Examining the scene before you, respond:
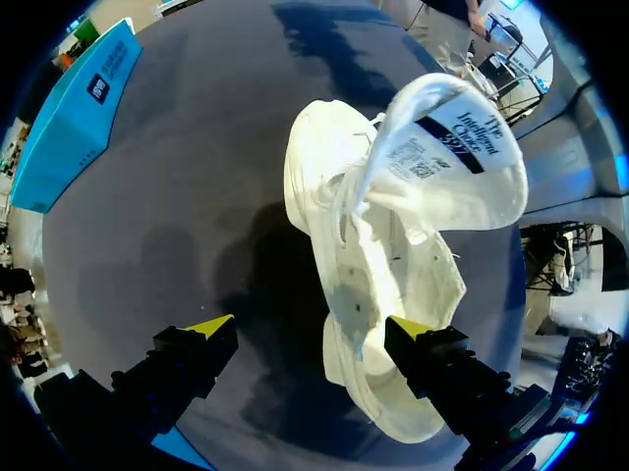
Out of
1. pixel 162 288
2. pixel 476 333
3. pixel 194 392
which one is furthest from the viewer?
pixel 476 333

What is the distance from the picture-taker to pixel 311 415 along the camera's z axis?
18.1 cm

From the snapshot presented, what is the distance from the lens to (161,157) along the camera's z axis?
19.0 cm

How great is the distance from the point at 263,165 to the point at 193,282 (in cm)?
14.1

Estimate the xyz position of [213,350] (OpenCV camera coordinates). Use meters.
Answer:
(-0.043, 0.048, 0.074)

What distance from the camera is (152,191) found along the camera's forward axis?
18.6cm

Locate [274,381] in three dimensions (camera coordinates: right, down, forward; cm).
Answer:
(-4.0, 15.0, 18.2)

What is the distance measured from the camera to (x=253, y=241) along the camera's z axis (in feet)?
0.635

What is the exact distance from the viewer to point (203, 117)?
0.200 metres

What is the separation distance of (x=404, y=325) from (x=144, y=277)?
9.90 inches

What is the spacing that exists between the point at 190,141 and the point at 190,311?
0.193m

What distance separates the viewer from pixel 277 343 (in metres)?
0.187

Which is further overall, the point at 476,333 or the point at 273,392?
the point at 476,333

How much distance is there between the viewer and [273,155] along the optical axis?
7.99 inches

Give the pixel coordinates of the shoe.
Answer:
(393, 196)

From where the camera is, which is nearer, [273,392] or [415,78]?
[273,392]

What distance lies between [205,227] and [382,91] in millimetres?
288

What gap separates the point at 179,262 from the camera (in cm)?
18.4
